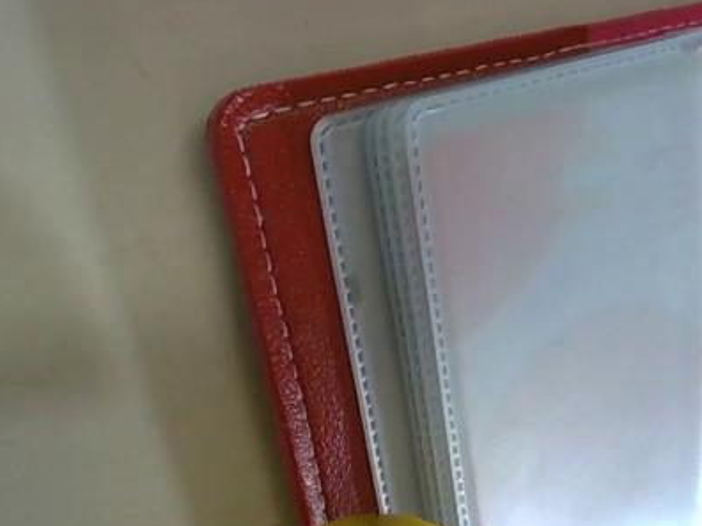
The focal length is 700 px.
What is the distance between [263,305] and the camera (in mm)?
87

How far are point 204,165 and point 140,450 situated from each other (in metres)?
0.04

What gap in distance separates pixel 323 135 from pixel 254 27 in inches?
0.59

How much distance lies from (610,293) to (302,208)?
51 millimetres

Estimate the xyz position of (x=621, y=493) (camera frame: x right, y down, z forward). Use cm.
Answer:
(4.7, 4.0, 11.7)

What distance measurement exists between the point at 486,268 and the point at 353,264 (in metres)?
0.02

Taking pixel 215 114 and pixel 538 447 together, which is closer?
pixel 215 114

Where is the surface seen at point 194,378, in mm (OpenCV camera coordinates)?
(-20, 15, 90)

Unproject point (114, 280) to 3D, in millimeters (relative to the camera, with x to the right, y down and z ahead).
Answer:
(-28, 2, 83)

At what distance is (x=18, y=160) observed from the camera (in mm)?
76

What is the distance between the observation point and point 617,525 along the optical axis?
118 millimetres

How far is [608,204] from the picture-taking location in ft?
0.34

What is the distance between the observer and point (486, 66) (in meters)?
0.10

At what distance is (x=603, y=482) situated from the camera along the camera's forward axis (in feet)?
0.37

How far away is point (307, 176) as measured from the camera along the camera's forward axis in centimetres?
8.7

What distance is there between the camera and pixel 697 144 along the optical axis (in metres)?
0.11

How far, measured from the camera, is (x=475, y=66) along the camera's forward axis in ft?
0.32

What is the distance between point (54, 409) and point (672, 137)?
0.10 metres

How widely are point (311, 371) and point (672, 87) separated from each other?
0.224 feet
